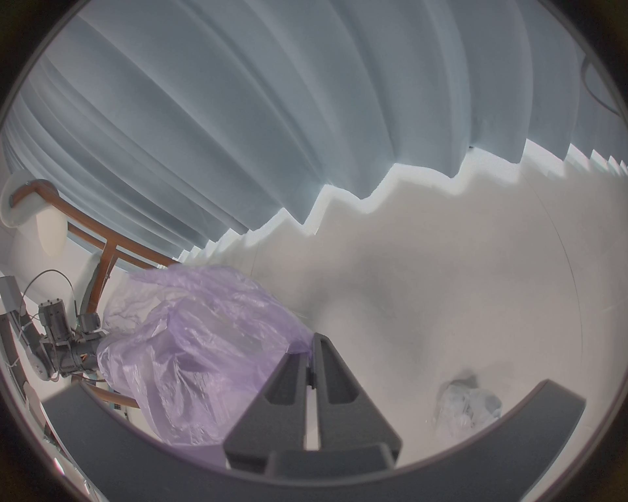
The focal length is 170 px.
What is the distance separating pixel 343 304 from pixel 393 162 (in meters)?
0.373

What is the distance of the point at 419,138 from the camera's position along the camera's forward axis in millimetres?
272

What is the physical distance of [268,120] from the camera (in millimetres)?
299

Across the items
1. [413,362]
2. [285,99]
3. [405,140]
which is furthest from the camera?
[405,140]

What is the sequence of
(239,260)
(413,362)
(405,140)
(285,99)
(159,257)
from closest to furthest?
(413,362), (285,99), (405,140), (159,257), (239,260)

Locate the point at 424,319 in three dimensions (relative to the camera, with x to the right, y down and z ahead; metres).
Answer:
(0.187, 0.114, 0.243)

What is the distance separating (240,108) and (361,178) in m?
0.290

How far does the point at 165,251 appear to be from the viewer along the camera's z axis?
874 mm

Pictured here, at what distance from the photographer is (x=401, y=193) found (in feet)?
1.222

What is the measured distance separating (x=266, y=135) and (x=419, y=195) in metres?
0.370

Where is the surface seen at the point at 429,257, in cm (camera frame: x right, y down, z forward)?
(22.0, 1.0, 28.2)

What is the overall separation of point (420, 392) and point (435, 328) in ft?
0.355

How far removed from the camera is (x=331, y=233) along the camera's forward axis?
431 mm

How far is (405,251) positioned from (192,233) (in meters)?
0.815

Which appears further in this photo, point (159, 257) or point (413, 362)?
point (159, 257)

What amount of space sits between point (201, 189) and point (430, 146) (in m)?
0.562

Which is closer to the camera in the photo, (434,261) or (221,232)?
(434,261)

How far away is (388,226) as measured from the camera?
1.169 ft

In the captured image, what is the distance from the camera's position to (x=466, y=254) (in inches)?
9.65

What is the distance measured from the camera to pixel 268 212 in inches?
20.80

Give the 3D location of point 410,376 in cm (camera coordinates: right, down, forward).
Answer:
(15.8, 20.1, 21.2)

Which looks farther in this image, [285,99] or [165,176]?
[165,176]

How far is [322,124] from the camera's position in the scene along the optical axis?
0.842ft
